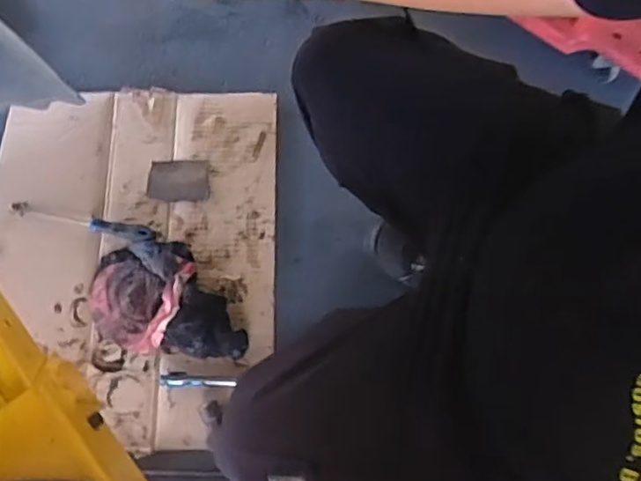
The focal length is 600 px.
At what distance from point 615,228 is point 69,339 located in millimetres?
741

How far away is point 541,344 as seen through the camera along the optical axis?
0.506 m

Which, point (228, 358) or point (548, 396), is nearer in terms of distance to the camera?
point (548, 396)

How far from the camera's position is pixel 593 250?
50.5 centimetres

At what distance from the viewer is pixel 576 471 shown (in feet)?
1.531

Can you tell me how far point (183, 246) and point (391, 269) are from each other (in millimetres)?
323

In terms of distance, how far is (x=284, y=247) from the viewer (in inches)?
37.59

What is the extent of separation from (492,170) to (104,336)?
60.0cm

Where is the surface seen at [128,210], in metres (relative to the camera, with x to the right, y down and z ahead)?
(-0.304, -0.047, 0.946)

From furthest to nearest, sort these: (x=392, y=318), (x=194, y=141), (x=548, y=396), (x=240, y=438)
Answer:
(x=194, y=141)
(x=240, y=438)
(x=392, y=318)
(x=548, y=396)

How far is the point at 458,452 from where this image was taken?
1.677 feet

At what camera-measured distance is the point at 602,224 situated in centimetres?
50.5

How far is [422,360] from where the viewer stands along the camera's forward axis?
0.529 m

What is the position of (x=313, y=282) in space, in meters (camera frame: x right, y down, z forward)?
(-0.012, 0.066, 0.947)

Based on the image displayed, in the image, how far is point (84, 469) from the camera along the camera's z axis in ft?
1.429

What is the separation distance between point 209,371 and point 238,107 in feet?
1.441

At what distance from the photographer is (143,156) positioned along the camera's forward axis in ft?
3.241

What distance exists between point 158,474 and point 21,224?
42.4 centimetres

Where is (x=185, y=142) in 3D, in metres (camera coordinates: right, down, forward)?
(-0.223, -0.162, 0.988)

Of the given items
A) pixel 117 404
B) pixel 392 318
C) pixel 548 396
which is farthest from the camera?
pixel 117 404

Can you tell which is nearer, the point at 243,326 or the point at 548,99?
the point at 548,99

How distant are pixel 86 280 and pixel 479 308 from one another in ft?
2.076
